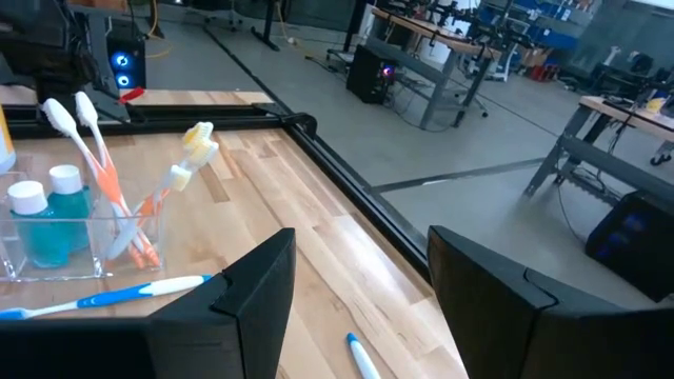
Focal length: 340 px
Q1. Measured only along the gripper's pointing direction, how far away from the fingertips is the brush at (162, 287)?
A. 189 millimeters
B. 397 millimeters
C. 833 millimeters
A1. A. 189 millimeters

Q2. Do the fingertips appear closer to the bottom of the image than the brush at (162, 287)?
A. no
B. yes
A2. A. no

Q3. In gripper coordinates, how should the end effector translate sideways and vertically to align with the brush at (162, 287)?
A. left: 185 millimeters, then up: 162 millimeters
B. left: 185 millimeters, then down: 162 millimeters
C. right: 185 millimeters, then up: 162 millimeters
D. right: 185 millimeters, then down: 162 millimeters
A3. B. left: 185 millimeters, then down: 162 millimeters

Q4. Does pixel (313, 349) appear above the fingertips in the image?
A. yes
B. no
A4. B. no

